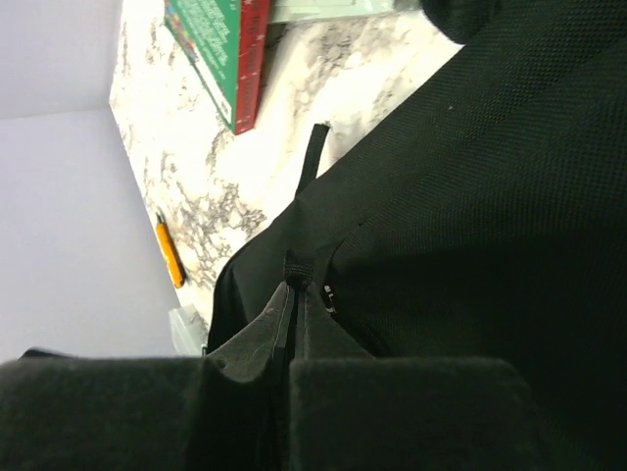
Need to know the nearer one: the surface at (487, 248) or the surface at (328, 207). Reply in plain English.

Closer: the surface at (487, 248)

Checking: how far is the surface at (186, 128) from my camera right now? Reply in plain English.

Roughly 46.6 cm from the viewpoint.

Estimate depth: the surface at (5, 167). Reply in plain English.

The surface at (5, 167) sits about 73.3 cm away.

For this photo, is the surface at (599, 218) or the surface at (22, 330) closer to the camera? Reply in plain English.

The surface at (599, 218) sits closer.

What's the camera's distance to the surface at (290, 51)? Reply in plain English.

Roughly 25.7 cm.

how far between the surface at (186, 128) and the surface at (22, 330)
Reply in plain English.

Roughly 57.4 cm.

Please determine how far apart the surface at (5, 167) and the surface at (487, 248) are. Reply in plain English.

Roughly 89.7 cm.

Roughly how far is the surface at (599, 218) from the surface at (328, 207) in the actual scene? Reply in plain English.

roughly 12.1 cm

